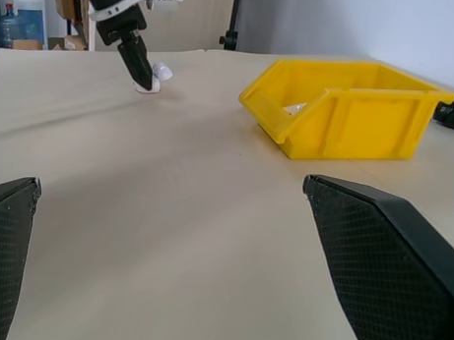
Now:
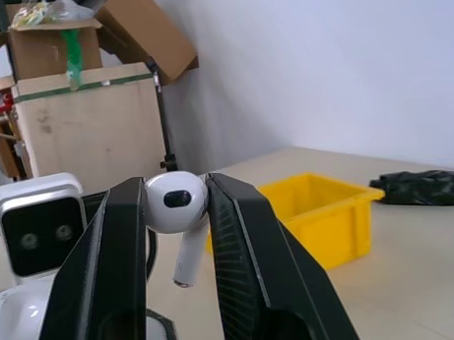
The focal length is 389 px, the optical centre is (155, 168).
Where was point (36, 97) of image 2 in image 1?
out of view
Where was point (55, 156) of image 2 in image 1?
out of view
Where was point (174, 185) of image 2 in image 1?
moved
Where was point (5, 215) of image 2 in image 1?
moved
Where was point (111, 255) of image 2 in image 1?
on the gripper
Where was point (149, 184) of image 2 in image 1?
moved
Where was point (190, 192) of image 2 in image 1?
moved
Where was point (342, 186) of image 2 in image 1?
[413, 83]
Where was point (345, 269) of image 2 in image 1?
[379, 163]
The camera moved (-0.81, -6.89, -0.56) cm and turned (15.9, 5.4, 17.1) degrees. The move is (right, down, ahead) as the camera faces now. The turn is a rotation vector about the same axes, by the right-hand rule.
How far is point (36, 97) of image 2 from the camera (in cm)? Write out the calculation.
Same point in image 1: out of view, so can't triangulate
Estimated depth ≈ 107.9 cm
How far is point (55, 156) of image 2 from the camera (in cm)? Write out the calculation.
Same point in image 1: out of view, so can't triangulate
Estimated depth ≈ 113.1 cm
